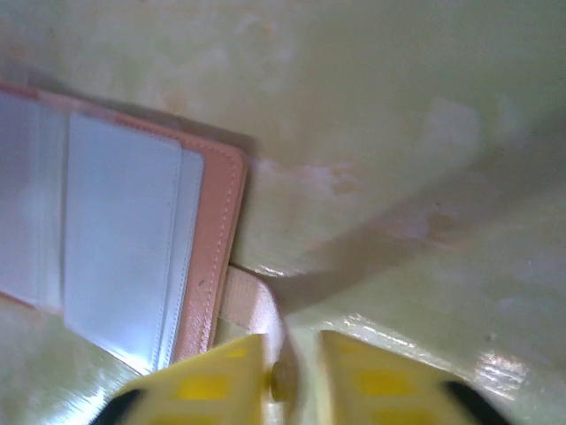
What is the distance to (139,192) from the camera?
0.131m

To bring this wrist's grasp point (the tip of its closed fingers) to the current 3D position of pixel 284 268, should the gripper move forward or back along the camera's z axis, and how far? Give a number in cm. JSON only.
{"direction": "forward", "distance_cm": 2.2}

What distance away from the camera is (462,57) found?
0.083 m

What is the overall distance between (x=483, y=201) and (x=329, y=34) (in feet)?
0.200

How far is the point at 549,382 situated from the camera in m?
0.087

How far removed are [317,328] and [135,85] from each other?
110mm

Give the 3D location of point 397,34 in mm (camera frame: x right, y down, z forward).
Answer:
(29, -46, 88)

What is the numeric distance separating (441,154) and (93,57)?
134 millimetres

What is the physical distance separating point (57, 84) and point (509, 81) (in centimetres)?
16.7

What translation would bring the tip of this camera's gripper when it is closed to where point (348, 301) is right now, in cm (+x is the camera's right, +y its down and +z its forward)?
(1.8, -0.9, 1.4)

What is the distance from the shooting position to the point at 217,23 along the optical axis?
10.9cm

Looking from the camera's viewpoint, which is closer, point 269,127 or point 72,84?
point 269,127

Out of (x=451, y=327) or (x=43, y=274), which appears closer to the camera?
(x=451, y=327)

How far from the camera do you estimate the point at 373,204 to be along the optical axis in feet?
0.323

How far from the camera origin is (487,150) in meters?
0.084

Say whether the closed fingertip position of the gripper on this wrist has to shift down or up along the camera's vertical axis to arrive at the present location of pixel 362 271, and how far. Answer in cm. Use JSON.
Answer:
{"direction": "up", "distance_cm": 1.9}

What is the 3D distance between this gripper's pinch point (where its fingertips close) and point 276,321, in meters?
0.026

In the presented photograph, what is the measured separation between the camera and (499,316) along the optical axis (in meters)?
0.090

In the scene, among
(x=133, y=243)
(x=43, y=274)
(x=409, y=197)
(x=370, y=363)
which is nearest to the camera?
(x=370, y=363)

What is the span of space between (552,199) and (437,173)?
0.086 ft

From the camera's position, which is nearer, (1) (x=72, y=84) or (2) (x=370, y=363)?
(2) (x=370, y=363)

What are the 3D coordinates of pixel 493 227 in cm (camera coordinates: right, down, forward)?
(5.3, 0.4, 8.7)

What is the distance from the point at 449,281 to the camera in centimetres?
9.3

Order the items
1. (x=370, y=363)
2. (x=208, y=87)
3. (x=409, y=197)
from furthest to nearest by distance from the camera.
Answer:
(x=208, y=87)
(x=409, y=197)
(x=370, y=363)

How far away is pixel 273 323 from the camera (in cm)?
11.9

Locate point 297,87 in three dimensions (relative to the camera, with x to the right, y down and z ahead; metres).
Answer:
(0.004, -0.037, 0.102)

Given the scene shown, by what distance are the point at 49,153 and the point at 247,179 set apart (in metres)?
0.107
